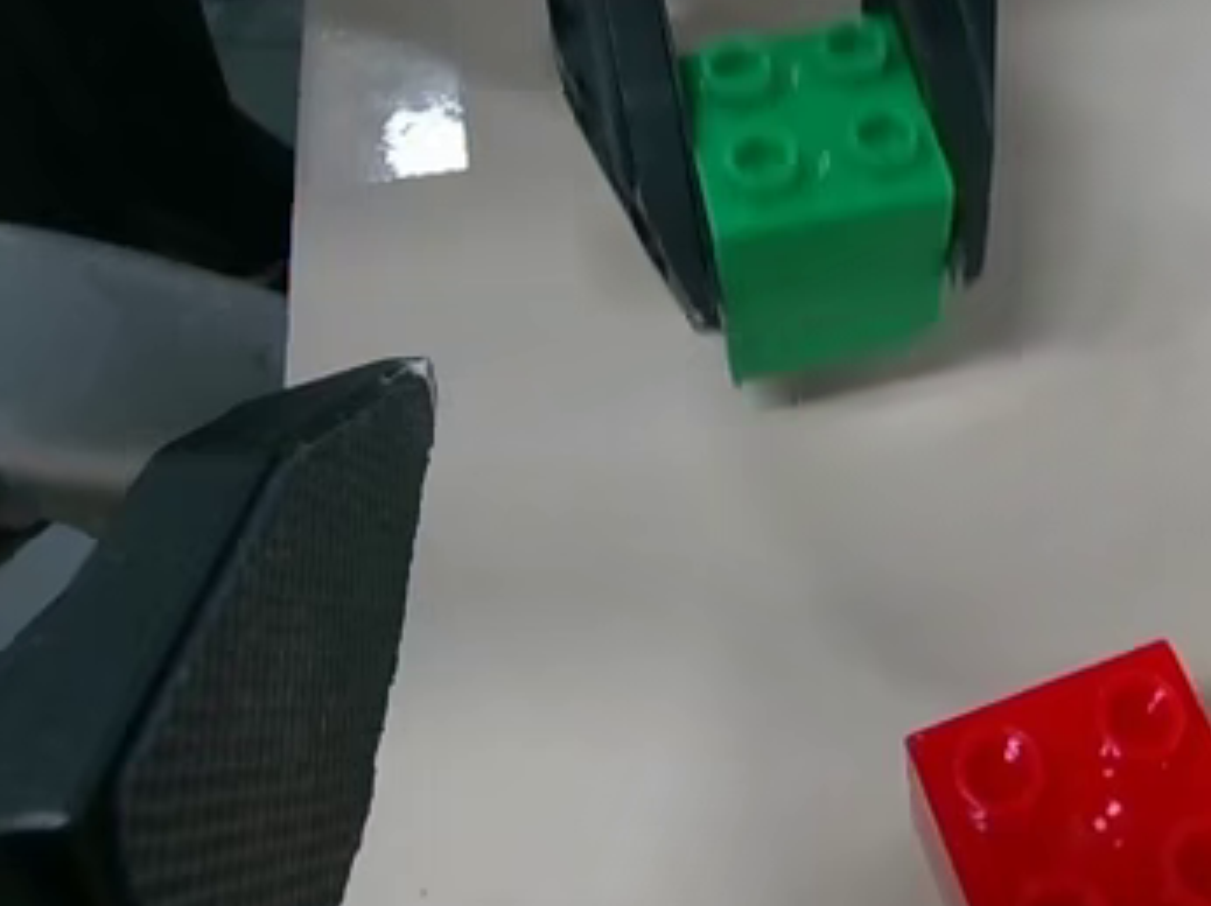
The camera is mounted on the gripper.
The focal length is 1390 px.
Prompt: If the green cube at (820, 187) is struck on the side facing away from the red cube at (1104, 837), which way does it get knocked from the camera's view, right or left?
Response: right

Prompt: Which side of the frame should the arm head for if it wants to touch the green cube at (820, 187): left or right?
Response: right

